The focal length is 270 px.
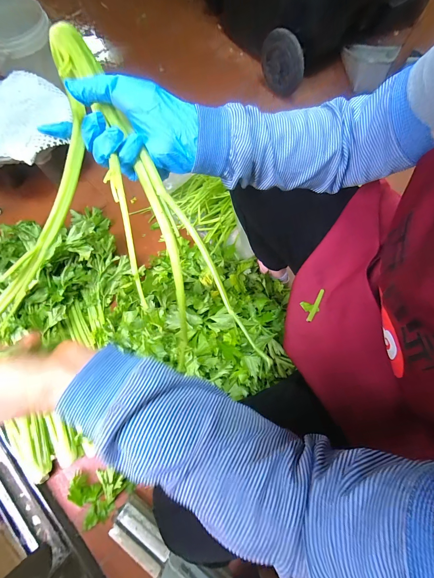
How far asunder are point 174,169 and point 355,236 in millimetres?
255

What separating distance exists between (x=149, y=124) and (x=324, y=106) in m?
0.200

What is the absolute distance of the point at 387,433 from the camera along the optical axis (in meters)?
0.253

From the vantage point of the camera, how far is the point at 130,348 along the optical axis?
620 mm

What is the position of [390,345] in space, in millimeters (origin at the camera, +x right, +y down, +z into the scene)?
(169, 55, 262)

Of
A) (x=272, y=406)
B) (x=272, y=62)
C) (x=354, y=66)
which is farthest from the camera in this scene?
(x=354, y=66)

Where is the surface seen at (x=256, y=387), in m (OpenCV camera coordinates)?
(0.080, 0.200, 0.547)

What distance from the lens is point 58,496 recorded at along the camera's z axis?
59.2 centimetres

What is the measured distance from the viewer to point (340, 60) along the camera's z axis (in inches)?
42.64

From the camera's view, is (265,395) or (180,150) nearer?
(180,150)

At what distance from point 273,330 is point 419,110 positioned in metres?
0.412

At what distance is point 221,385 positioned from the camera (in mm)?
517

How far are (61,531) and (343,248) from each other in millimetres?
777

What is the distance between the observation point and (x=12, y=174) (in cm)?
88.7

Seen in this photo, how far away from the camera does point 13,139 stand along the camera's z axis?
0.704 m

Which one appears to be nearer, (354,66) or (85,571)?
(85,571)

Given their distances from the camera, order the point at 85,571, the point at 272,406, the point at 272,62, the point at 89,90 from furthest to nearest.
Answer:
1. the point at 272,62
2. the point at 85,571
3. the point at 272,406
4. the point at 89,90

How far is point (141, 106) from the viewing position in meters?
0.257

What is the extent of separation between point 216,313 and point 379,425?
1.111 feet

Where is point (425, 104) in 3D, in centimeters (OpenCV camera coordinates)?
(17.7, -15.7, 22.9)

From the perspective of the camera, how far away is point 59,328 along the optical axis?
0.651m

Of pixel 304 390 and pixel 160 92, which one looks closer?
pixel 160 92

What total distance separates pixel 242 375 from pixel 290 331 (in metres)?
0.186
